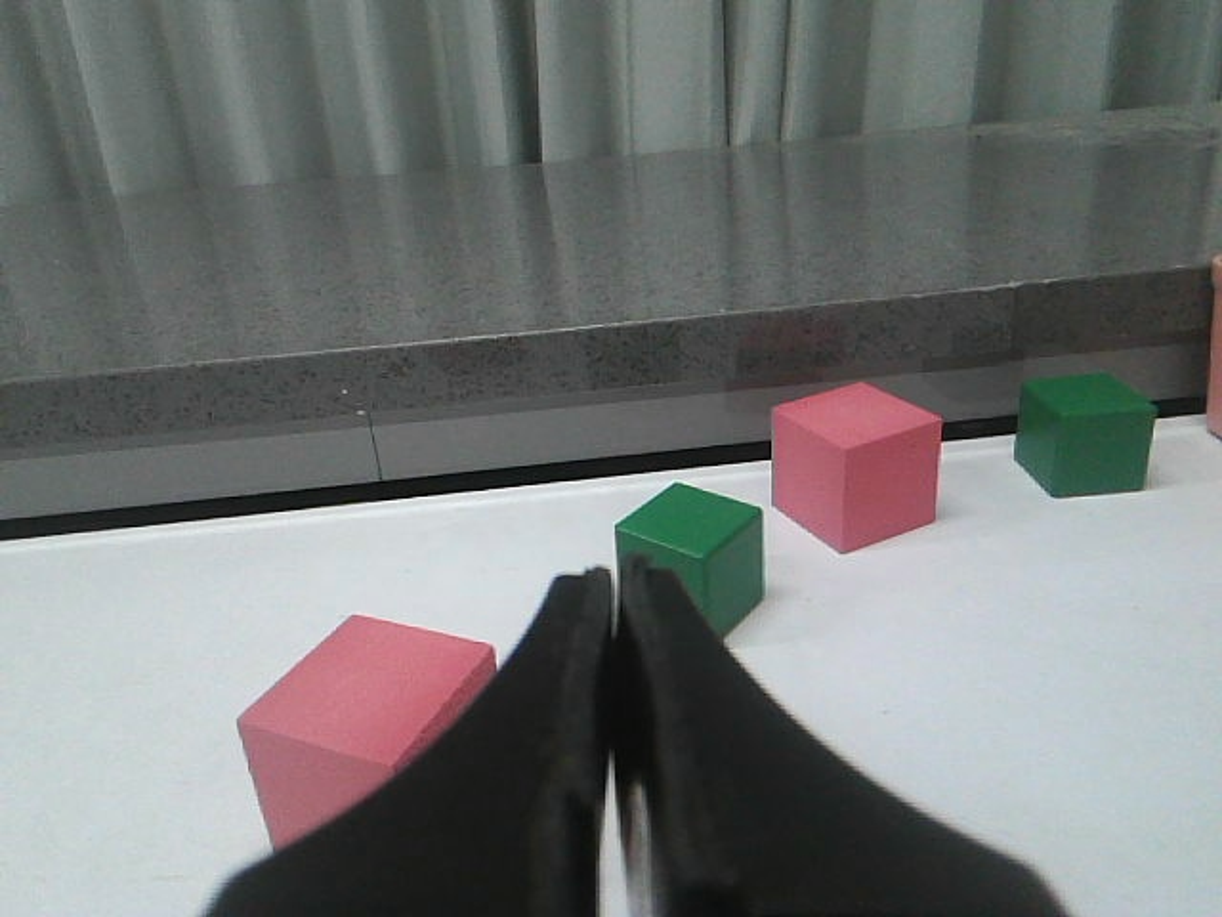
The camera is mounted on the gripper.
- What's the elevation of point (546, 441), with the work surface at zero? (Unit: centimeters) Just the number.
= 2.4
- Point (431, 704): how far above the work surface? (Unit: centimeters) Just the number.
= 6.0
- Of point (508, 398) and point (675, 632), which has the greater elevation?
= point (675, 632)
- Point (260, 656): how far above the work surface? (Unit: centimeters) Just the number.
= 0.0
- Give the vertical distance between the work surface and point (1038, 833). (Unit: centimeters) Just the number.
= 0.0
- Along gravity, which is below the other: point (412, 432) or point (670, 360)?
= point (412, 432)
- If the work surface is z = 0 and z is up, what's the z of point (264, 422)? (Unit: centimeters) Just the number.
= 5.7
